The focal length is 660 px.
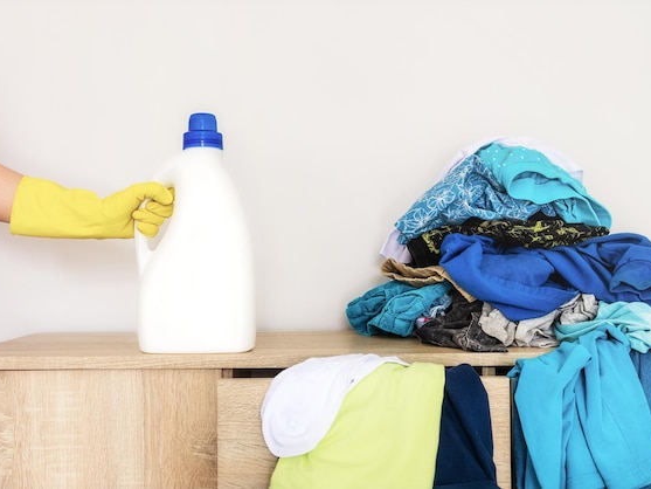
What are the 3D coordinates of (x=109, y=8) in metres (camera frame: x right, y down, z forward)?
(-0.48, -0.52, 1.44)

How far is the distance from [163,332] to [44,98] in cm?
70

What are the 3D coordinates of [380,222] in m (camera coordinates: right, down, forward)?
(0.12, -0.05, 1.46)

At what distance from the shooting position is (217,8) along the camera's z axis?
4.77 feet

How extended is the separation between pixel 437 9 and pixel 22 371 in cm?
112

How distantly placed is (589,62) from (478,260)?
71cm

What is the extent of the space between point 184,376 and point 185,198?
279mm

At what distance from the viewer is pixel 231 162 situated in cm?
145

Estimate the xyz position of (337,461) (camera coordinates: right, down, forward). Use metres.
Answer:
(0.01, 0.26, 0.80)

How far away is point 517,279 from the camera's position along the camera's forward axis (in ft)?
3.51

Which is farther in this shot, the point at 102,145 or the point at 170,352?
the point at 102,145

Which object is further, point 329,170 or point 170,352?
point 329,170

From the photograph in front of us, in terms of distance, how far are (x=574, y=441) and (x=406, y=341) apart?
37cm

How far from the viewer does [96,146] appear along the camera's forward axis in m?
1.44

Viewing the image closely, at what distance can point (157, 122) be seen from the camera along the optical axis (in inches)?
56.8

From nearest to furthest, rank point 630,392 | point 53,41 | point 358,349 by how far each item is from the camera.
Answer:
1. point 630,392
2. point 358,349
3. point 53,41

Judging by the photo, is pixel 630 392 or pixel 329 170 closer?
pixel 630 392

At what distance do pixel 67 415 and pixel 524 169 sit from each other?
83 cm

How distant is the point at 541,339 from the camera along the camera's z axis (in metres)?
1.09

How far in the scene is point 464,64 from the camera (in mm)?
1481

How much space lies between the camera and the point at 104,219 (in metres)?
1.07

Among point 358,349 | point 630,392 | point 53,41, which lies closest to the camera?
point 630,392

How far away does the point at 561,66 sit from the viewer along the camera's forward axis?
1.50m
